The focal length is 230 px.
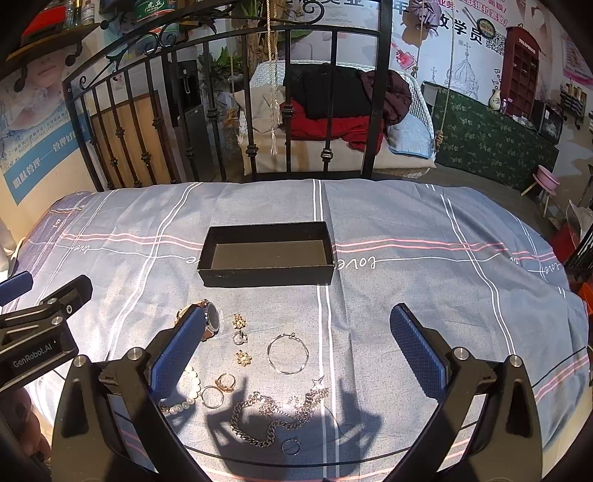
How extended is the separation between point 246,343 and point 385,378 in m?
0.180

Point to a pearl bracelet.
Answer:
(189,400)

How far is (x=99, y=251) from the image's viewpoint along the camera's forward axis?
363mm

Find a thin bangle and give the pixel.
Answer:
(288,352)

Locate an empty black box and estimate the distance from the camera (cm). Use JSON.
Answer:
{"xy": [268, 260], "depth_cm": 37.5}

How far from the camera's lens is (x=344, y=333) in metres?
0.276

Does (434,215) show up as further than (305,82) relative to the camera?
No

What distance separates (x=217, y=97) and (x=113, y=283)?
1.934 meters

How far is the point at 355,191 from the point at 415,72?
56.34 inches

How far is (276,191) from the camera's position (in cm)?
50.0

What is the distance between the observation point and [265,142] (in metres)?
1.102

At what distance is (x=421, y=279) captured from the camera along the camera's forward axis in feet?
1.054

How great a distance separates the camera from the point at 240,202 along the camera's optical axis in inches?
18.49

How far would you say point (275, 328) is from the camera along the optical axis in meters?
0.287

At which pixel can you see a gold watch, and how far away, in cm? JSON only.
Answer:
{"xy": [211, 321], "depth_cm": 27.0}

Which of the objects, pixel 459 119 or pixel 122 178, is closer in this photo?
pixel 122 178

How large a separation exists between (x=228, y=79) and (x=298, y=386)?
2.138 meters

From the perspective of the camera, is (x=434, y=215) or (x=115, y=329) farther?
(x=434, y=215)

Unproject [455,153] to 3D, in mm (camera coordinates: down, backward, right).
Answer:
(-801, -1627, 1484)

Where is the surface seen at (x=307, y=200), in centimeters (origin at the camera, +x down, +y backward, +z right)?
(-8.5, -47.9, 2.5)

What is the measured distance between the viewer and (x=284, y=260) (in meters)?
0.373

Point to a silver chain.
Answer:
(276, 413)
